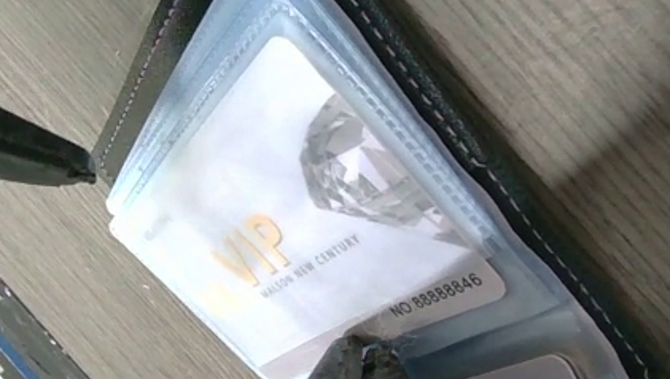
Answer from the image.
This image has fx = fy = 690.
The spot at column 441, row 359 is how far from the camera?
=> approx. 12.8 cm
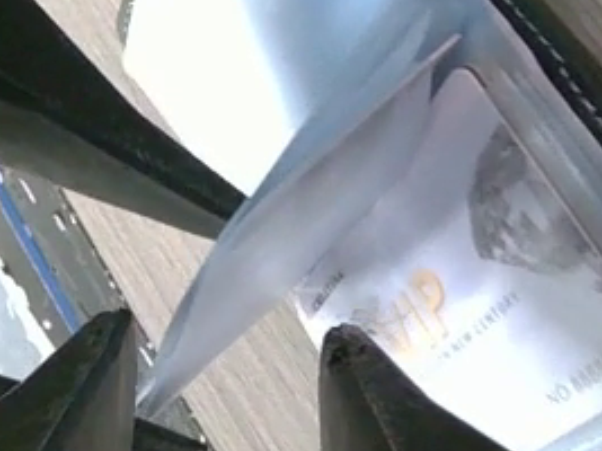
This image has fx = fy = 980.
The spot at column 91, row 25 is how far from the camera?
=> approx. 27.6 cm
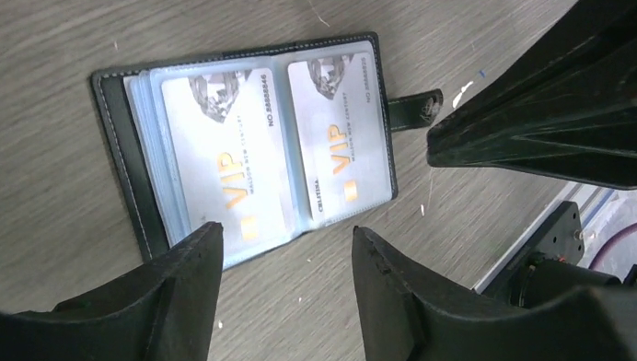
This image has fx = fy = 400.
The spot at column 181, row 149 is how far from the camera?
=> approx. 17.1 cm
